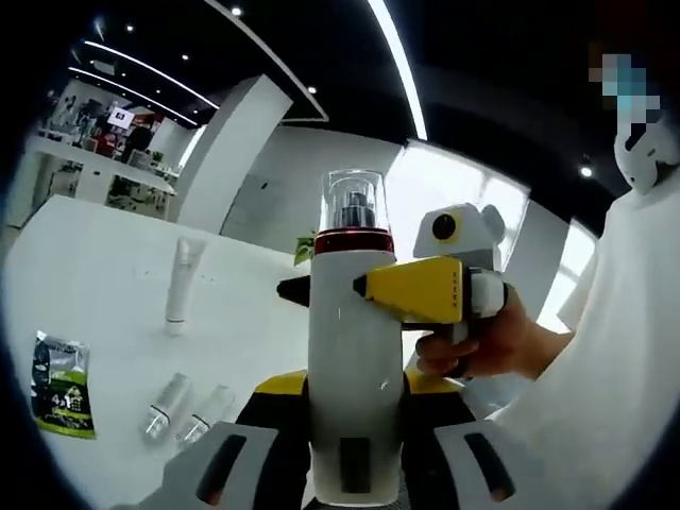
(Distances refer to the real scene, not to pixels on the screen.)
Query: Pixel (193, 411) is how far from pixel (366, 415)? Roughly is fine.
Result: 25 cm
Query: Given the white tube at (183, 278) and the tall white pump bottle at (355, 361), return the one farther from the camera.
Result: the white tube
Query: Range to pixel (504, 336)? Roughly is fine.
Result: 15 cm
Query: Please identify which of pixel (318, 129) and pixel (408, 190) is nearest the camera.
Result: pixel (408, 190)
